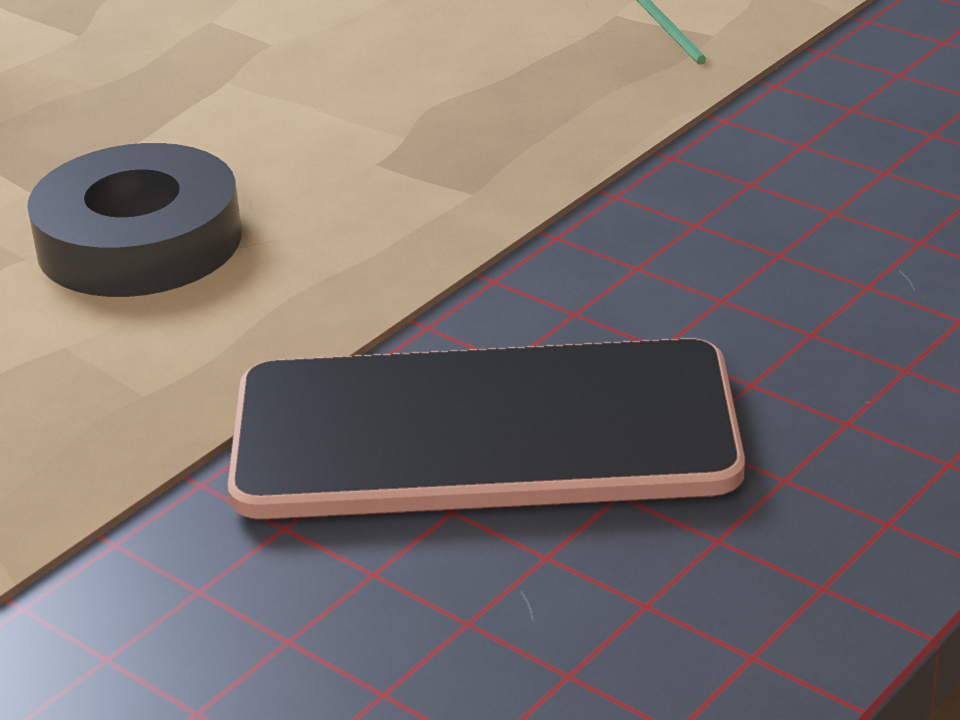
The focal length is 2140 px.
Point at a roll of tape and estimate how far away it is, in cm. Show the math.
Pixel: (138, 246)
Endpoints: (33, 237), (237, 202)
Size in the image = √((237 - 33)² + (237 - 202)²) = 207 px
Actual size ≈ 6.8 cm
Distance from the camera = focal length · actual size / size in the image = 2140 · 6.8 / 207 = 70.3 cm
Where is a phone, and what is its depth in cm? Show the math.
Pixel: (484, 429)
Endpoints: (233, 441), (735, 415)
Size in the image = √((735 - 233)² + (441 - 415)²) = 503 px
Actual size ≈ 14.5 cm
Distance from the camera = focal length · actual size / size in the image = 2140 · 14.5 / 503 = 61.7 cm
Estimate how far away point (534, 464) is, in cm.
60.0
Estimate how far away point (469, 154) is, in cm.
76.6
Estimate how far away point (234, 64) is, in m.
0.834
